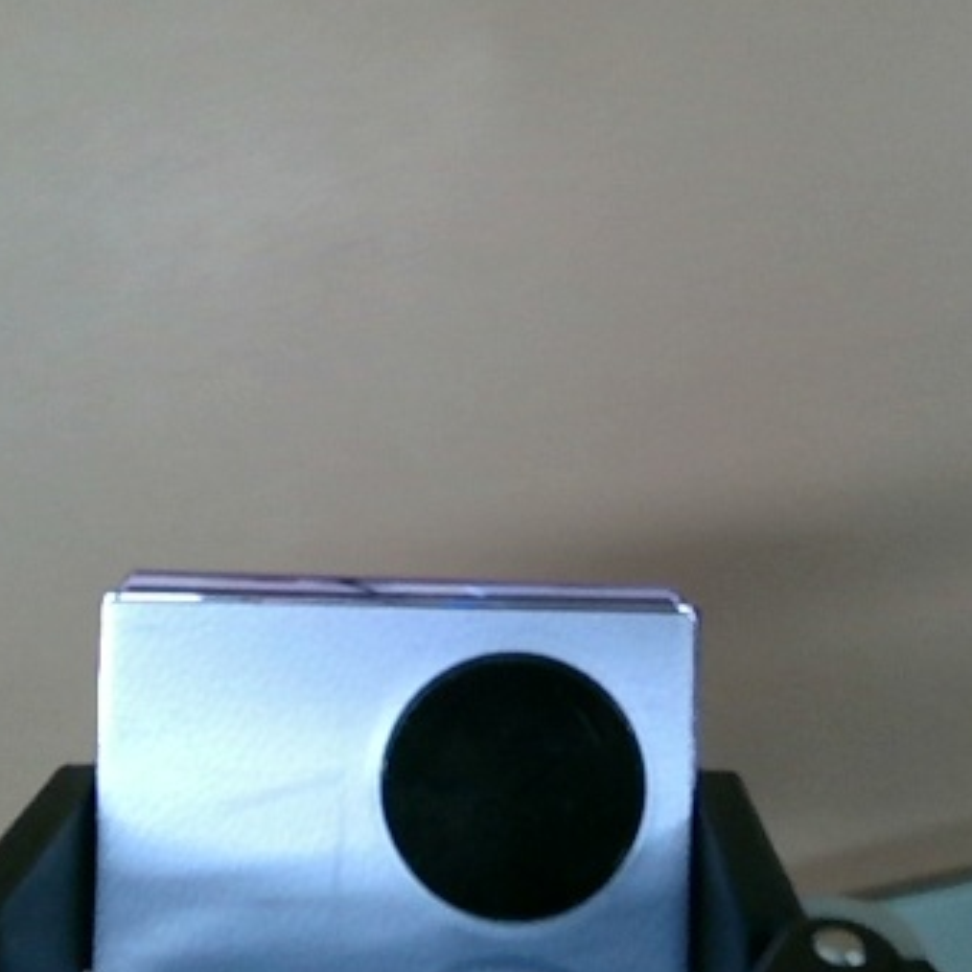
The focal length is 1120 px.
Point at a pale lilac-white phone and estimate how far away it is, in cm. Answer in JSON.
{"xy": [389, 823], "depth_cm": 13.5}
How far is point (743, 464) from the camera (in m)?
0.37
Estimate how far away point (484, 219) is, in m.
0.37
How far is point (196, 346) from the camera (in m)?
0.37
